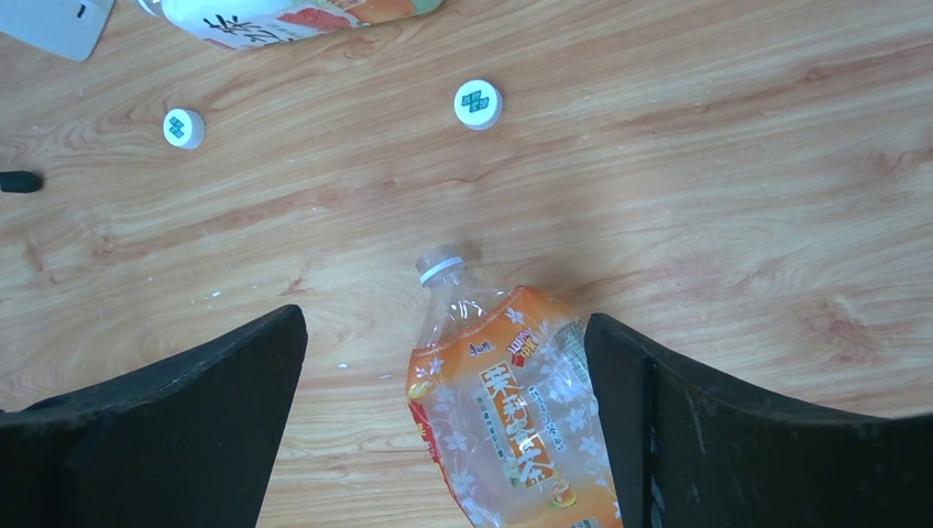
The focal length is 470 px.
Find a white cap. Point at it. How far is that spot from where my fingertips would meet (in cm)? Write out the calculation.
Where the fingertips would meet: at (442, 318), depth ≈ 14.9 cm
White cap: at (478, 101), depth ≈ 30.0 cm
Ahead = object depth − fingertip depth = 30.0 − 14.9 = 15.1 cm
Right of the fingertips ≈ 1.6 cm
Down from the fingertips ≈ -11.9 cm
Distance = √(ahead² + right² + down²) = √(15.1² + 1.6² + (-11.9)²) = 19.3 cm
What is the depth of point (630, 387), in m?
0.107
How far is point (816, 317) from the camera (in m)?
0.268
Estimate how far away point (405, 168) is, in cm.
32.9
